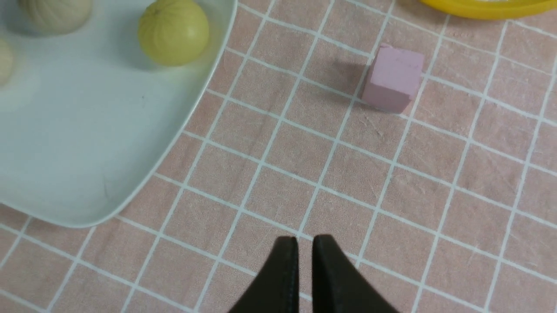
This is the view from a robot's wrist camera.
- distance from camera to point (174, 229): 297 mm
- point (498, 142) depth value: 315 mm
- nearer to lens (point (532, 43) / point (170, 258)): point (170, 258)
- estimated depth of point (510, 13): 315 mm
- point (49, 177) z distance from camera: 303 mm
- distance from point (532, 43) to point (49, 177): 408 mm
